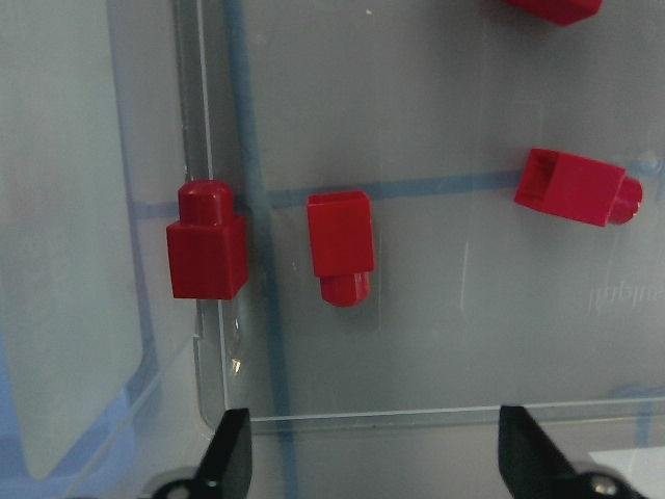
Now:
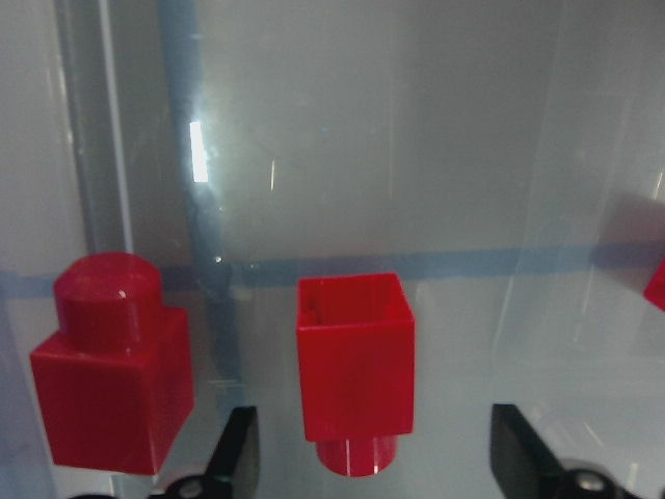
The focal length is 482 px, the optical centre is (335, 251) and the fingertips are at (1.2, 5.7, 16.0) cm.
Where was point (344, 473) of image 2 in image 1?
[338, 304]
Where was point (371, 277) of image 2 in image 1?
[348, 193]
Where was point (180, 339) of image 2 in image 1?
[240, 231]
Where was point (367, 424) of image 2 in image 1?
[348, 261]
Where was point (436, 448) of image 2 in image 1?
[401, 314]
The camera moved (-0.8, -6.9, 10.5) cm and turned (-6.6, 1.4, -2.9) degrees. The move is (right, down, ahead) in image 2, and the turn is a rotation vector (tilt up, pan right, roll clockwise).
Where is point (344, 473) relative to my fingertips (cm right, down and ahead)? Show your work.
Same point in image 1: (338, 304)
Lens distortion: small
Without the rotation = (338, 304) rotated by (6.6, -1.4, 2.9) degrees = (325, 248)
Shift in y = 248 - 473 = -225 px
Pixels from centre = 248 - 251 = -3 px
Depth = (focal length × move down - pixels from centre × move ahead) / shift = (482 × (-6.9) - (-3) × 10.5) / (-225) = (-3325.8 - (-31.5)) / (-225) = -3294.3 / (-225) = 14.6 cm
Right of the camera = (x - centre x) × depth / focal length = (344 - 335) × 14.6 / 482 = 0.3 cm
Down from the camera = (y - centre y) × depth / focal length = (473 - 251) × 14.6 / 482 = 6.7 cm
From the fingertips = (right, down, depth) - fingertips = (0.3, 6.7, 14.6) - (1.2, 5.7, 16.0) = (-0.9, 1.0, -1.4) cm
Between the fingers? yes
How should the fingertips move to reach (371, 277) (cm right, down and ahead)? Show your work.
Same point in image 1: (348, 193)
Lens distortion: small
Without the rotation = (348, 193) rotated by (6.6, -1.4, 2.9) degrees = (341, 136)
Shift in y = 136 - 277 = -141 px
Pixels from centre = 136 - 251 = -115 px
Depth = (focal length × move down - pixels from centre × move ahead) / shift = (482 × (-6.9) - (-115) × 10.5) / (-141) = (-3325.8 - (-1207.5)) / (-141) = -2118.3 / (-141) = 15.0 cm
Right of the camera = (x - centre x) × depth / focal length = (371 - 335) × 15.0 / 482 = 1.1 cm
Down from the camera = (y - centre y) × depth / focal length = (277 - 251) × 15.0 / 482 = 0.8 cm
From the fingertips = (right, down, depth) - fingertips = (1.1, 0.8, 15.0) - (1.2, 5.7, 16.0) = (-0.1, -4.9, -1.0) cm
Between the fingers? no
